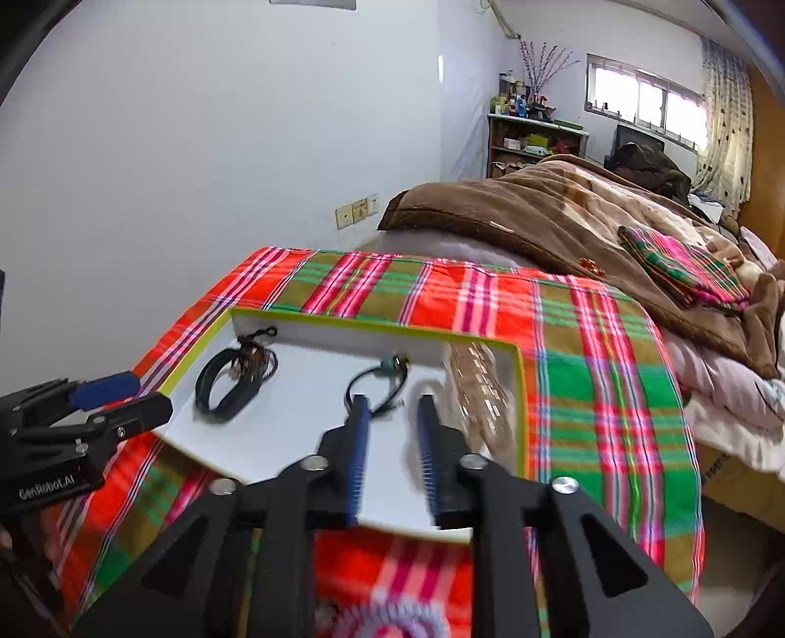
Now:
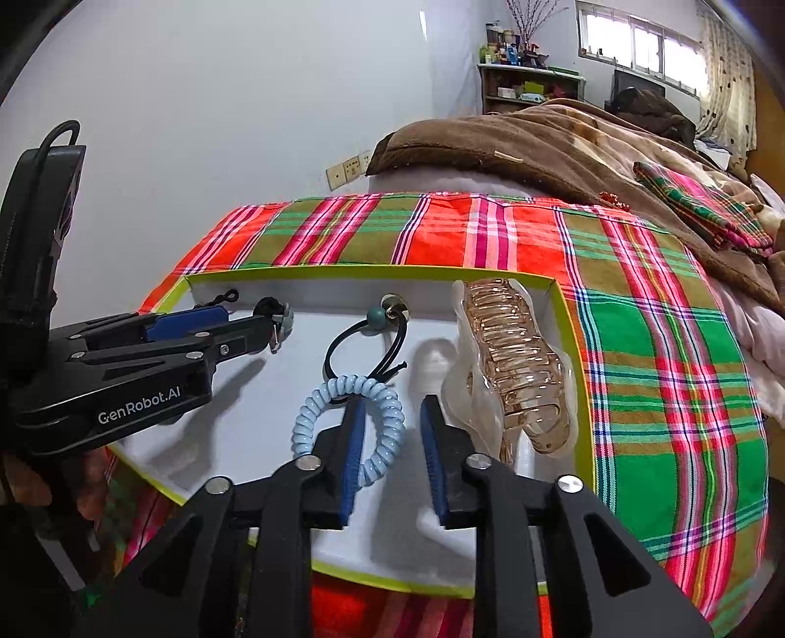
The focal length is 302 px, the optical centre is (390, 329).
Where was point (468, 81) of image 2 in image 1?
[476, 132]
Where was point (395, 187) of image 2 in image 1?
[403, 248]
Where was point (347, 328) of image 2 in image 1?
[363, 370]
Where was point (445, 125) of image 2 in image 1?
[450, 191]
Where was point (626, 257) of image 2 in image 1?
[586, 323]
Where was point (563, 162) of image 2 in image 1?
[550, 230]
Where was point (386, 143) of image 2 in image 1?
[398, 202]
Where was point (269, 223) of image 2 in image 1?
[297, 269]
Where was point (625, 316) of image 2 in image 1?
[574, 371]
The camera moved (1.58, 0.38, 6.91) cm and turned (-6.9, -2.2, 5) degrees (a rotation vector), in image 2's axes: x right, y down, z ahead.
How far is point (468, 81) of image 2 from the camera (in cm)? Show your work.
Match in image 1: (476, 132)
Lens distortion: too large to triangulate
Estimated depth ≈ 139.0 cm
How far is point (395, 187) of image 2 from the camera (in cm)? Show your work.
Match in image 1: (403, 248)
Lens distortion: too large to triangulate
Estimated depth ≈ 40.2 cm
